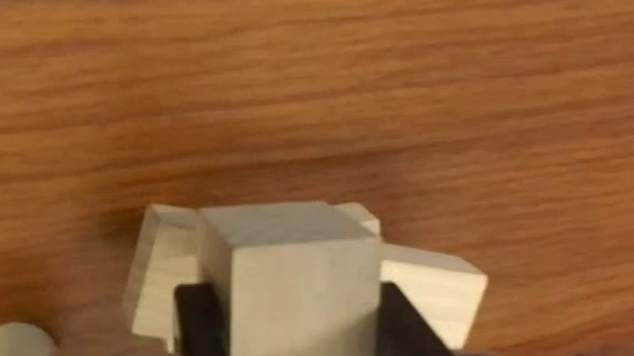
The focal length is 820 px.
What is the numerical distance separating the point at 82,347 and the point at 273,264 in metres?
0.089

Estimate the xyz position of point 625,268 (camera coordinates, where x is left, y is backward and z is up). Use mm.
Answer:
(-93, -271, -29)

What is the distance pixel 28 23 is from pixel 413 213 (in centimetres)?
11.6

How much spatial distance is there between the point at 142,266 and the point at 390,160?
0.077m

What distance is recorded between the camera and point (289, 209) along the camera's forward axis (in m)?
0.177

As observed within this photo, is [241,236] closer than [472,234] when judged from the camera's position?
Yes

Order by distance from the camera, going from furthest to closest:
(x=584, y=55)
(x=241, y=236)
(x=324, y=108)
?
1. (x=584, y=55)
2. (x=324, y=108)
3. (x=241, y=236)

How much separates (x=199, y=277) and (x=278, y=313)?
3.1 centimetres

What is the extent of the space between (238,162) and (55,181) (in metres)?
0.048

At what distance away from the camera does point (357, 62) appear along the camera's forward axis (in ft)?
0.713

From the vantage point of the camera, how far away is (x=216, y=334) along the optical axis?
147mm

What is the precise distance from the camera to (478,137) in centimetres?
23.7

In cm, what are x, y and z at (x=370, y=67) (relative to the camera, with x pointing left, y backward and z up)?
(-1.3, -21.9, 2.8)

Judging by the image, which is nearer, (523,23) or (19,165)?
(19,165)

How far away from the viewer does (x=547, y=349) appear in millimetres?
271

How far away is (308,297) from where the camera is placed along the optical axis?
151mm

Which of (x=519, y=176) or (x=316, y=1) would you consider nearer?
(x=316, y=1)

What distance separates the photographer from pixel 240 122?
0.689 feet

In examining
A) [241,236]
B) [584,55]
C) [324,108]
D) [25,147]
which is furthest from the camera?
[584,55]

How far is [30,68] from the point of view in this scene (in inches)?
7.33

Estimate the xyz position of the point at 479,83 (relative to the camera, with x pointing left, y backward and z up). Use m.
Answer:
(-0.042, -0.232, 0.024)

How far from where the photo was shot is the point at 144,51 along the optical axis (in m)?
0.195

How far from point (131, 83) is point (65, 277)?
53 millimetres
